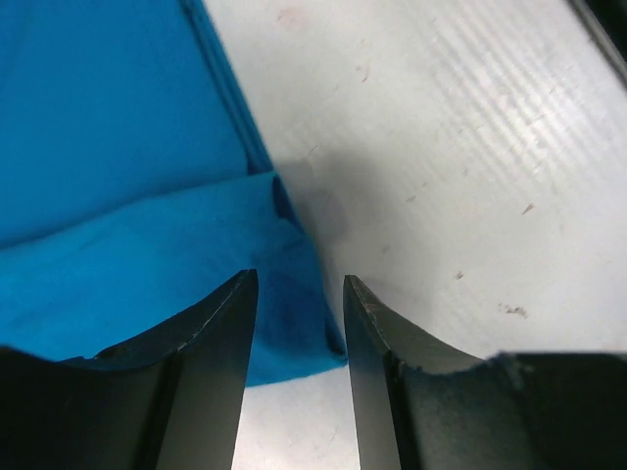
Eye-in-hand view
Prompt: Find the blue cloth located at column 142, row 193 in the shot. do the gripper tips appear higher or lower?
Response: In the shot, the gripper tips appear lower than the blue cloth located at column 142, row 193.

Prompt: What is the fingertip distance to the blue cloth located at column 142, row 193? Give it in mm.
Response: Estimated at 79 millimeters.

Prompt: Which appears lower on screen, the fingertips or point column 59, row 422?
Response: In the camera image, point column 59, row 422 appears lower than the fingertips.

